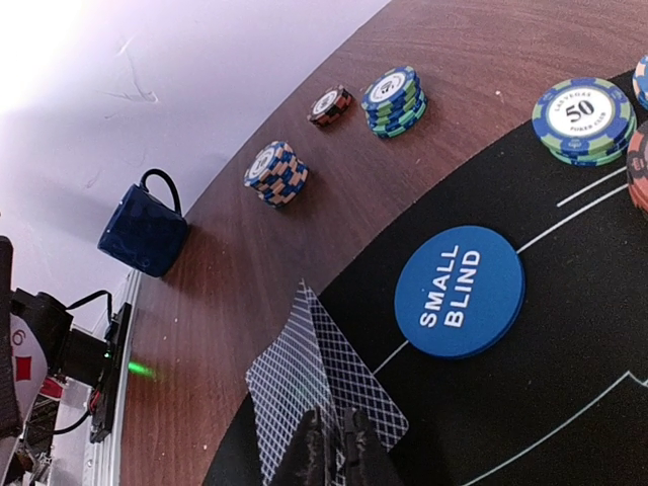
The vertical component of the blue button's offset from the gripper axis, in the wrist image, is 2.9 cm up.
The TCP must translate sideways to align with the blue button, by 4.2 cm right.
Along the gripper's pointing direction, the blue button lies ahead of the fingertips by 3.0 cm.
